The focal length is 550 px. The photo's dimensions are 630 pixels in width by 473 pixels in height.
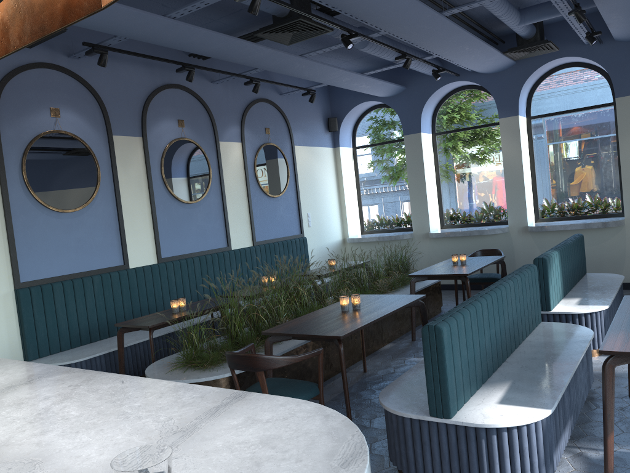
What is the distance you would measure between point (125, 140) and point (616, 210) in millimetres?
6970

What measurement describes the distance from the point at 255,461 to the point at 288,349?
344 cm

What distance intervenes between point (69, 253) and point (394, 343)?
3.64 m

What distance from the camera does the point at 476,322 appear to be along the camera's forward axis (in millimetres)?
3252

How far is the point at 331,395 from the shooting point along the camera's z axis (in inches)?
186

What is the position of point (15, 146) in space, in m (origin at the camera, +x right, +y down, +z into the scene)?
(-2.91, -0.87, 5.30)

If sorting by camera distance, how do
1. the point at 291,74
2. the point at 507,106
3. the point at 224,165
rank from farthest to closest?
1. the point at 507,106
2. the point at 224,165
3. the point at 291,74

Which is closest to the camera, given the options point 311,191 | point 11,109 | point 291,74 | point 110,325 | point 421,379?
point 421,379

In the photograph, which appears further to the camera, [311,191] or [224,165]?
[311,191]

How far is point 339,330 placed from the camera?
381cm

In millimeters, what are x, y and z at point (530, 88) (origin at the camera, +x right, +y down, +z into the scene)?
(3383, -2321, 8559)

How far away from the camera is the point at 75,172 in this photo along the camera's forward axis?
5.80 m

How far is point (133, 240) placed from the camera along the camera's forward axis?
6359 mm

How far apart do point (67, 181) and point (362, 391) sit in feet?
12.1

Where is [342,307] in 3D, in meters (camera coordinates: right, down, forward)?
(0.23, 0.58, 4.47)

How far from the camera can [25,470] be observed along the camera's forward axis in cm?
124

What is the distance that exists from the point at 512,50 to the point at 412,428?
19.8ft

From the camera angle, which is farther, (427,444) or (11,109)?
(11,109)

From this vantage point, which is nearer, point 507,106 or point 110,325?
point 110,325

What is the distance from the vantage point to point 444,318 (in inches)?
117

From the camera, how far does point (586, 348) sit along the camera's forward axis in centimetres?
380

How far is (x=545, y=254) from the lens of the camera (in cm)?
519

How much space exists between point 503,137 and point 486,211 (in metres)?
1.35
